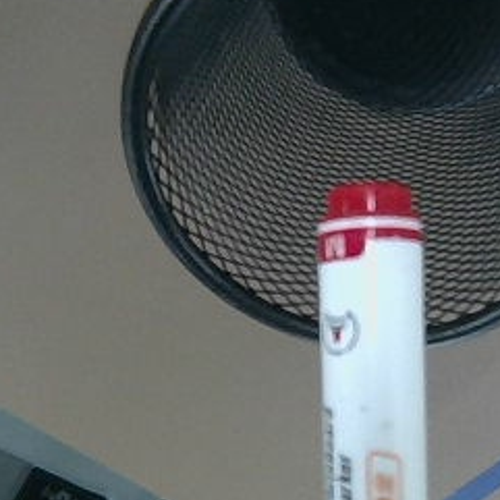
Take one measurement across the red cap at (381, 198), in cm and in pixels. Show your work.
True span ~ 1.0 cm
Endpoints: (328, 200), (411, 198)
Apparent span = sqrt((411 - 328)**2 + (200 - 198)**2) = 83 px
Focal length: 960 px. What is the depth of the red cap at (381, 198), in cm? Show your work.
Depth = focal length * true span / apparent span = 960 * 1.0 / 83 = 11.6 cm
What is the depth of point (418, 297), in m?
0.121
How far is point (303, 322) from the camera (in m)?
0.208
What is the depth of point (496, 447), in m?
0.360
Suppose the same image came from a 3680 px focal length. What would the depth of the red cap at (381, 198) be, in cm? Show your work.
Depth = focal length * true span / apparent span = 3680 * 1.0 / 83 = 44.3 cm
